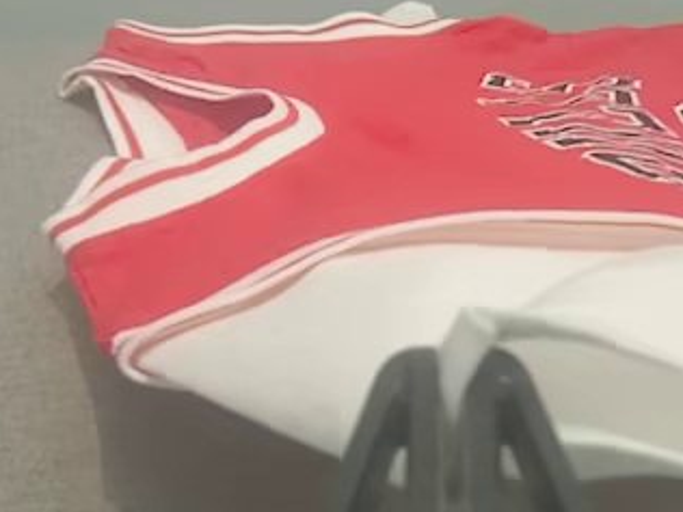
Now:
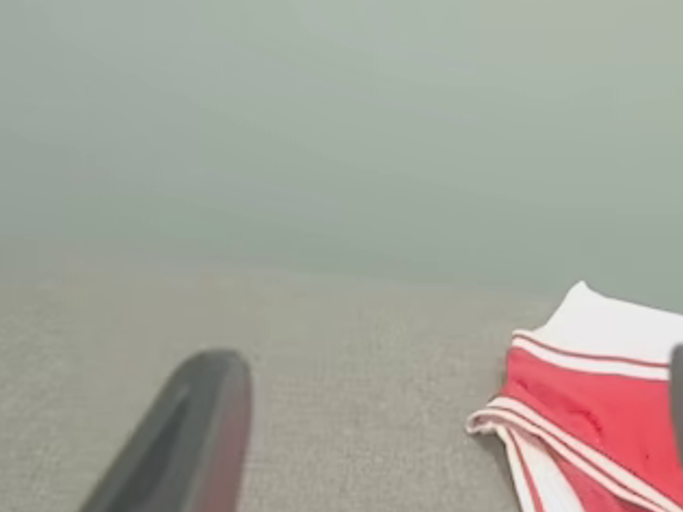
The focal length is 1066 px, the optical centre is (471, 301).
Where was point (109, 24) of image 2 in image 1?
out of view
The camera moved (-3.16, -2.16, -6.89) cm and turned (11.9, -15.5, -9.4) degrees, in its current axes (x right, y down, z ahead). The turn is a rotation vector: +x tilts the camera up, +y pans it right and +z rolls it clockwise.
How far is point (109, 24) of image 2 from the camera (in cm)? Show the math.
Match in image 1: out of view, so can't triangulate
Depth by eye ≈ 77.6 cm
